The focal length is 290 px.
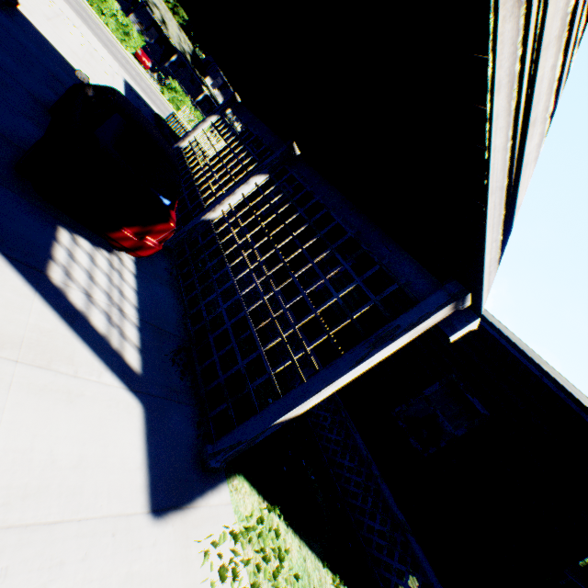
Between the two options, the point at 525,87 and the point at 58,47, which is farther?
the point at 58,47

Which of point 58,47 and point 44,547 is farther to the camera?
point 58,47

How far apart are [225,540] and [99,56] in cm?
2026

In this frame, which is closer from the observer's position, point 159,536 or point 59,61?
point 159,536

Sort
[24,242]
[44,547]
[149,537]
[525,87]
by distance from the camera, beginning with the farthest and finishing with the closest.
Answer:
[24,242] → [149,537] → [44,547] → [525,87]

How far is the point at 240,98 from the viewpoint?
9.31m

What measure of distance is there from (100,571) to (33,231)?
12.0ft

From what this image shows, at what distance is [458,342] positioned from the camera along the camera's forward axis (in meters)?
6.61

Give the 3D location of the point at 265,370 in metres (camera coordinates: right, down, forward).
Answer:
(-0.72, 1.90, 7.27)

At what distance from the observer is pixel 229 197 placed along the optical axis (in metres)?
6.48

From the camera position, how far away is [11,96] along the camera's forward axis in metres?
5.20

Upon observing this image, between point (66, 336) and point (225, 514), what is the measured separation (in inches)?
106

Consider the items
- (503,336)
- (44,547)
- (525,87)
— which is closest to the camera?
(525,87)

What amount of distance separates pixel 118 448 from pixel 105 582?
0.98 metres

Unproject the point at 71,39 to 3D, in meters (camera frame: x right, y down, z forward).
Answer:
(-8.84, -10.11, 11.66)

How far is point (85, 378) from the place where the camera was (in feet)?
9.89

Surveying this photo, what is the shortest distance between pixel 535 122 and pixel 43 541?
403cm

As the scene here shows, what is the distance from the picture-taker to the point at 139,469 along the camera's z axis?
2893 millimetres

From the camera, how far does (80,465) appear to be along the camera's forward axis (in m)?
2.47

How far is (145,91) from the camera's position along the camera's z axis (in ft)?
68.2

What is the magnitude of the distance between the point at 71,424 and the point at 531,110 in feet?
13.2

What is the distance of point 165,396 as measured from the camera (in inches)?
150

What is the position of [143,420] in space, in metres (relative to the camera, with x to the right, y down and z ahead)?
(-1.68, 1.42, 3.30)
